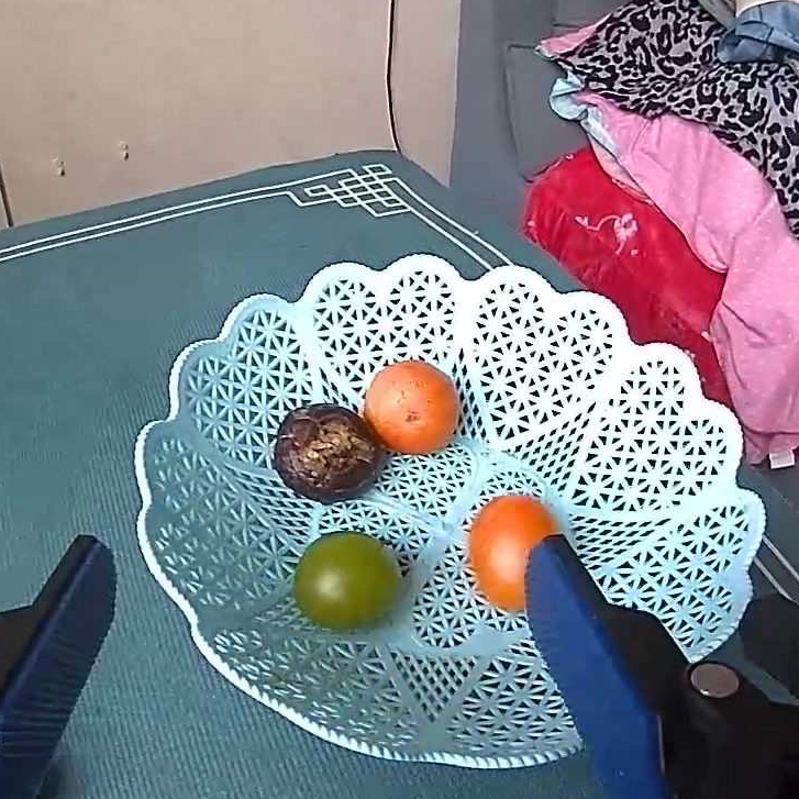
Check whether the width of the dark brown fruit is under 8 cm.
Yes
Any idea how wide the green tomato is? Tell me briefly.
Best guess: 3.8 cm.
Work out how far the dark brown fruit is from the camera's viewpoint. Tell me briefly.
About 25.4 cm.
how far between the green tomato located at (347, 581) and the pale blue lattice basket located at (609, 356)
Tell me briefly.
~15.3 cm
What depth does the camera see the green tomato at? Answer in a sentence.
It's roughly 21.2 cm from the lens.
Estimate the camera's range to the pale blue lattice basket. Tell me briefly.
27.5 cm, roughly.
